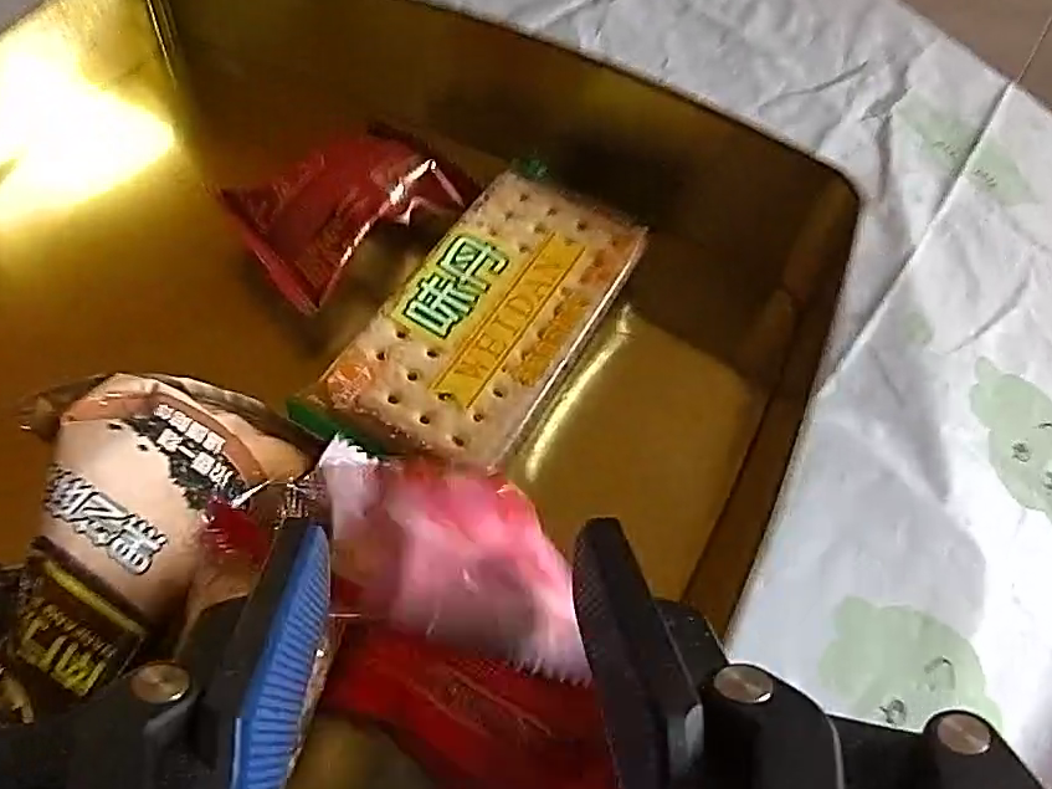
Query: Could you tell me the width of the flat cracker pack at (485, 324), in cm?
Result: roughly 4.8 cm
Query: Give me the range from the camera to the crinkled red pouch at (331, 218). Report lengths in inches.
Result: About 8.0 in from the camera.
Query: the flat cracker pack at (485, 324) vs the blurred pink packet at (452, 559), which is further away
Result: The flat cracker pack, it's more distant.
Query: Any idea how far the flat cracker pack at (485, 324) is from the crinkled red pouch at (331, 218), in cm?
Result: Roughly 5.1 cm in a straight line.
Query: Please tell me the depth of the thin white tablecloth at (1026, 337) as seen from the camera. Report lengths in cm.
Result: Around 20.8 cm.
